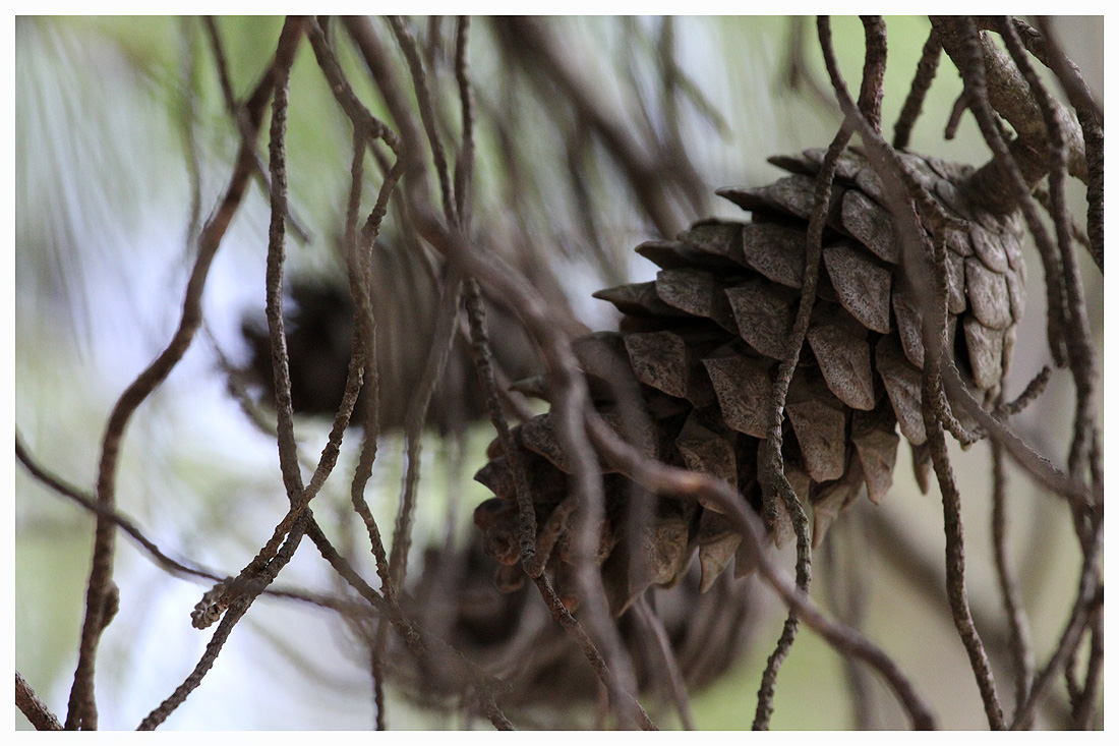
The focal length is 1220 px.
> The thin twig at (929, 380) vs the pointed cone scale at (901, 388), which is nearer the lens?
the thin twig
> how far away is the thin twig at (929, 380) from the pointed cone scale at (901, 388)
1.0 in
